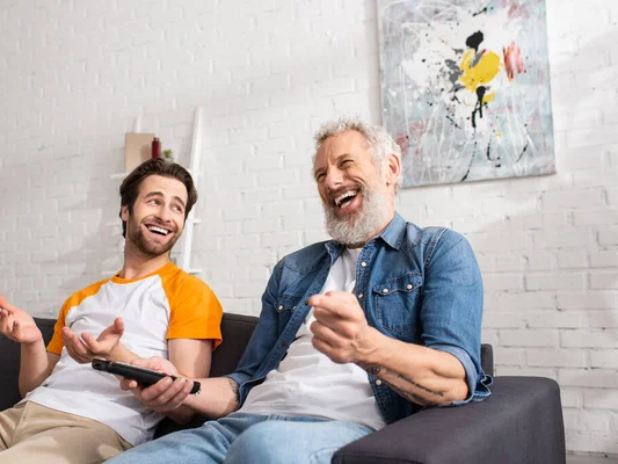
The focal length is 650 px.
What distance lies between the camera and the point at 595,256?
2725mm

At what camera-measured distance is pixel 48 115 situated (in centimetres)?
432

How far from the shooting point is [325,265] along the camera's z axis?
72.7 inches

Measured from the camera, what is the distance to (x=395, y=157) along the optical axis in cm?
195

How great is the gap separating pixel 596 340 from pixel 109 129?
3024 millimetres

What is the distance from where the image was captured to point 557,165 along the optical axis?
2.83 m

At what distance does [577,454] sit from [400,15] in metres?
2.16

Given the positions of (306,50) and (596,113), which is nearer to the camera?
(596,113)

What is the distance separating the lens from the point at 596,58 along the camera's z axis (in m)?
2.77

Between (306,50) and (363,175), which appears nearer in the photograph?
(363,175)

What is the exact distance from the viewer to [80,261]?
13.4 ft

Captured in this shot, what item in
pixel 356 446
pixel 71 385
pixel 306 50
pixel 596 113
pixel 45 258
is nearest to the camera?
pixel 356 446

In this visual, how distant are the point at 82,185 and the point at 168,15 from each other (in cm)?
120

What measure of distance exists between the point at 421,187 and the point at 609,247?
0.87 meters

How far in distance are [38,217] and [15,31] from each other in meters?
1.34

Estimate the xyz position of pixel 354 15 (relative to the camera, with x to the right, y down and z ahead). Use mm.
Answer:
(232, -1111, 3320)

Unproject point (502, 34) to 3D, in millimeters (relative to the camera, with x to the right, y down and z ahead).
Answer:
(880, -899, 2939)

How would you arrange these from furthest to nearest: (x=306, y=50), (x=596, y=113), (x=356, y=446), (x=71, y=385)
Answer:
1. (x=306, y=50)
2. (x=596, y=113)
3. (x=71, y=385)
4. (x=356, y=446)

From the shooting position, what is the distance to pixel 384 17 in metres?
3.22

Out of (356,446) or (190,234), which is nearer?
(356,446)

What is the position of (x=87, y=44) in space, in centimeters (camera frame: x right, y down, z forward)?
(-144, -121, 419)

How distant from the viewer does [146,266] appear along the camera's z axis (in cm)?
215

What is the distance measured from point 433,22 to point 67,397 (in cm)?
233
